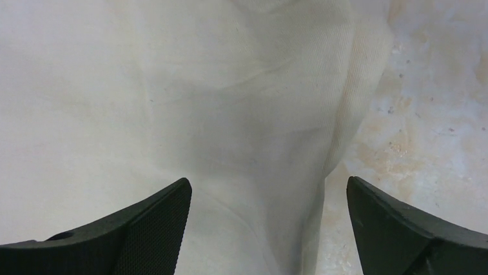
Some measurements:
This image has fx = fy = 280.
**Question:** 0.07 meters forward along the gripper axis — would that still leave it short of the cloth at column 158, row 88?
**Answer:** Yes

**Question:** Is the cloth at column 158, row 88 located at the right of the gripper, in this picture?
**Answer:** No

